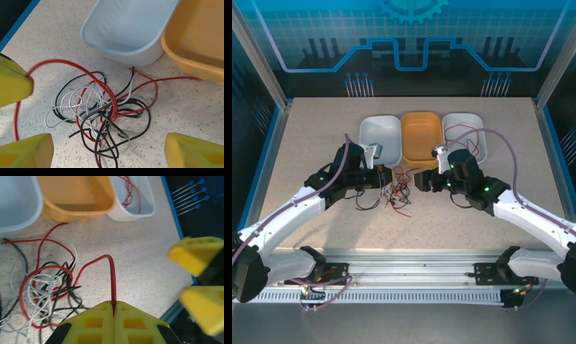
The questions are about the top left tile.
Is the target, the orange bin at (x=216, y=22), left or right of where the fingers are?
For alignment with the orange bin at (x=216, y=22), the direction of travel is right.

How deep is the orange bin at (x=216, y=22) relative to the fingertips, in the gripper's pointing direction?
Along where the gripper points, the separation between its tips and the orange bin at (x=216, y=22) is 9.2 inches.

